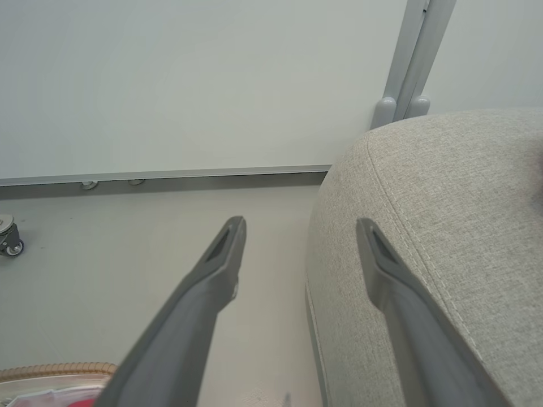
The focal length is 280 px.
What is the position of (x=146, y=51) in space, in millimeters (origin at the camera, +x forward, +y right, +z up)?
(441, -195, 239)

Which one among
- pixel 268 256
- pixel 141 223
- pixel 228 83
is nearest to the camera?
pixel 228 83

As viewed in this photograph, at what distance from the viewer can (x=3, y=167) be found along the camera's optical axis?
23.03 inches

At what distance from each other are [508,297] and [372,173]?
13.2 centimetres

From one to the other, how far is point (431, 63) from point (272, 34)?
287 mm

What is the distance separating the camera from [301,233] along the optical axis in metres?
0.591

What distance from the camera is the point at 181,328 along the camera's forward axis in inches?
2.70

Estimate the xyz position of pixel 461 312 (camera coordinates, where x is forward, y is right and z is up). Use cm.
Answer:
(14.2, 10.3, -5.9)

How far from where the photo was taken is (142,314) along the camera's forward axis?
482 millimetres

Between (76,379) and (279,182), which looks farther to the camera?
(279,182)

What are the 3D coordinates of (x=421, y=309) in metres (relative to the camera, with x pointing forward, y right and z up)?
(0.067, 0.038, -0.027)

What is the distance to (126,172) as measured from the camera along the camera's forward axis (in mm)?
612

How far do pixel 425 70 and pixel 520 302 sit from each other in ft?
1.574

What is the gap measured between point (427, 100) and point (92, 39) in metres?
0.583

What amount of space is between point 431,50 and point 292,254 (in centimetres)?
44.6

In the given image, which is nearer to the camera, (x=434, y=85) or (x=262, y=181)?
(x=434, y=85)

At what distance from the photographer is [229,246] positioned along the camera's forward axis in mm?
94

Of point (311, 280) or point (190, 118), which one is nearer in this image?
point (311, 280)

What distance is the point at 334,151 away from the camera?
60.0 cm

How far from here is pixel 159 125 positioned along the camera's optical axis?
0.535 m

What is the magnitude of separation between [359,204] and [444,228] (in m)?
0.071

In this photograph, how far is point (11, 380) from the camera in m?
0.292

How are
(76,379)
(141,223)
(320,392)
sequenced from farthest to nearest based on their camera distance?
(141,223)
(320,392)
(76,379)
